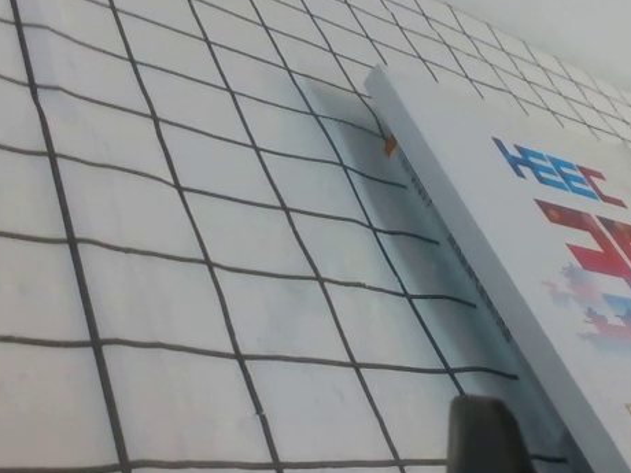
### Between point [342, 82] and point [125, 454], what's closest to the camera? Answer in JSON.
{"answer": "point [125, 454]"}

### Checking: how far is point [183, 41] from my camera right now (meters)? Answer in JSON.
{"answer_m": 0.394}

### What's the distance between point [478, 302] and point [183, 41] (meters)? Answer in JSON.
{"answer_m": 0.181}

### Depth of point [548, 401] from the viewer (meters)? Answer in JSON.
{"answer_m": 0.318}

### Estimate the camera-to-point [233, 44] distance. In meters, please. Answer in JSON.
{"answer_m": 0.421}

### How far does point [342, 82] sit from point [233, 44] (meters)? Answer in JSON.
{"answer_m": 0.069}

